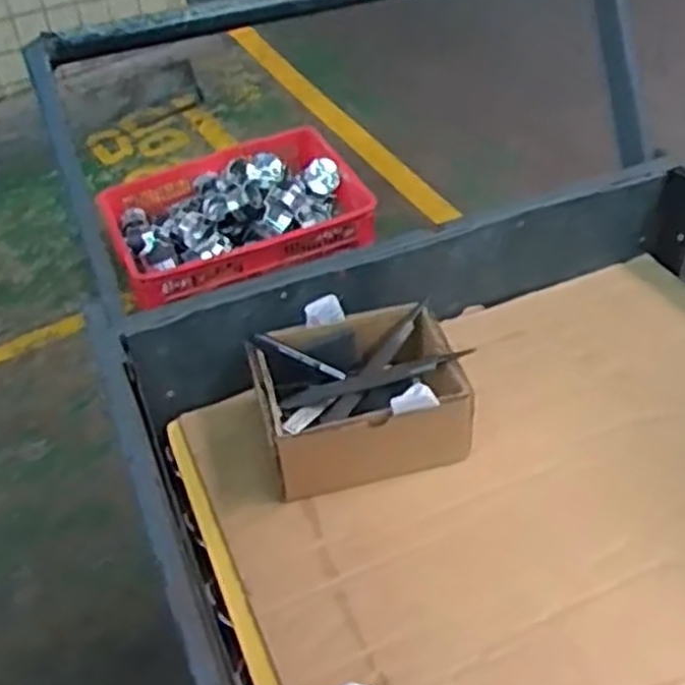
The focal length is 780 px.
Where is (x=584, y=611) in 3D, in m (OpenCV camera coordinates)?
(0.204, 0.226, 0.676)

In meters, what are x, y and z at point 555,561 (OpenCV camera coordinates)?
(0.189, 0.194, 0.709)

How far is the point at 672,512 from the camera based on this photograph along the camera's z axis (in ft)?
2.440

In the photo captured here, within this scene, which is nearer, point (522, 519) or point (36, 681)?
point (522, 519)

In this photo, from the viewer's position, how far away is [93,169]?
2.404 meters

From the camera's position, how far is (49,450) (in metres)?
1.598

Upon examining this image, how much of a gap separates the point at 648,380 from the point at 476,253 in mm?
236

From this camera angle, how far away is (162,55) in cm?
259.6

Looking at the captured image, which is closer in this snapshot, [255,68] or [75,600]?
[75,600]

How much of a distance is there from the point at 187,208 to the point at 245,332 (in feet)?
3.788

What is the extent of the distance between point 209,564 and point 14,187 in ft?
5.755

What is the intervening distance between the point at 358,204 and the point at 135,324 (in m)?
1.230

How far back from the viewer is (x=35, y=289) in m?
1.932

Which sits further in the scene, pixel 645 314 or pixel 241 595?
pixel 645 314

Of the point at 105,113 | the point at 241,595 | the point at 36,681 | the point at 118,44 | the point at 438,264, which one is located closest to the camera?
the point at 241,595

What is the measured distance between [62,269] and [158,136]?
2.107 ft

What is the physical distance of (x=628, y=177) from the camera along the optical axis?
37.81 inches

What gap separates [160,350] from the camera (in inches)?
31.98

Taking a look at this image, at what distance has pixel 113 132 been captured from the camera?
2426 millimetres

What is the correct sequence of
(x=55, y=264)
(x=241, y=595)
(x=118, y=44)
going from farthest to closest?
1. (x=55, y=264)
2. (x=118, y=44)
3. (x=241, y=595)

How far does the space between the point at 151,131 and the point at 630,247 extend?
5.998ft

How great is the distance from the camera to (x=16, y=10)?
237.4 cm

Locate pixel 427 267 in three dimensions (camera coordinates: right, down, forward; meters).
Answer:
(0.098, -0.087, 0.899)
